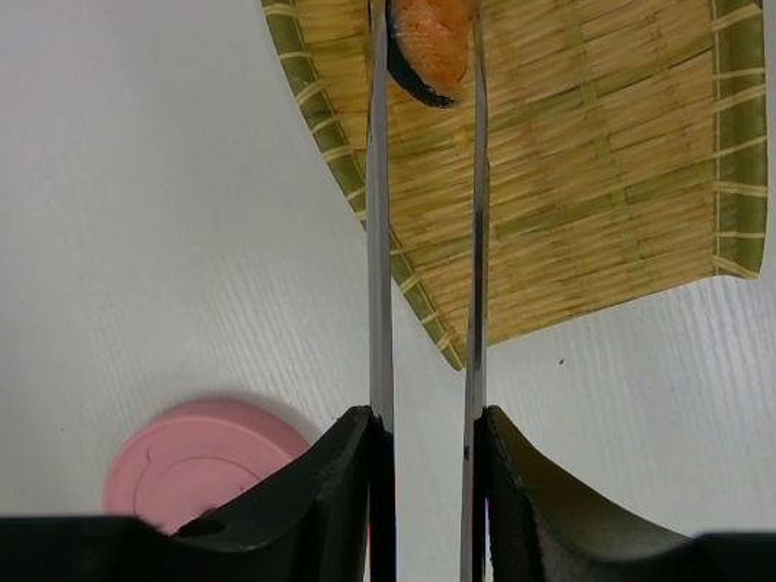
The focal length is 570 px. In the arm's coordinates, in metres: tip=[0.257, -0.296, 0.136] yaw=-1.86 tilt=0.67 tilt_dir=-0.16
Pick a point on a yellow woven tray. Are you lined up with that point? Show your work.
Yellow woven tray: pixel (628, 100)
Going straight down, the gripper lands at: (449, 348)
Offset right in the image ~ 0.069 m
Offset up in the image ~ 0.097 m
Image right, in the arm's axes = (cos(yaw), sin(yaw)) = (cos(-1.86), sin(-1.86)) = (-0.285, -0.958)
Image up, in the arm's axes = (-sin(yaw), cos(yaw)) = (0.958, -0.285)
Move = offset right * image right + offset up * image up = 0.069 * (-0.285, -0.958) + 0.097 * (0.958, -0.285) = (0.073, -0.094) m
Target = tip + move = (0.257, -0.296) + (0.073, -0.094) = (0.330, -0.390) m
Length of the move = sqrt(0.073**2 + (-0.094)**2) = 0.119 m
Lined up (within 0.02 m)? 0.119 >= 0.02, so no
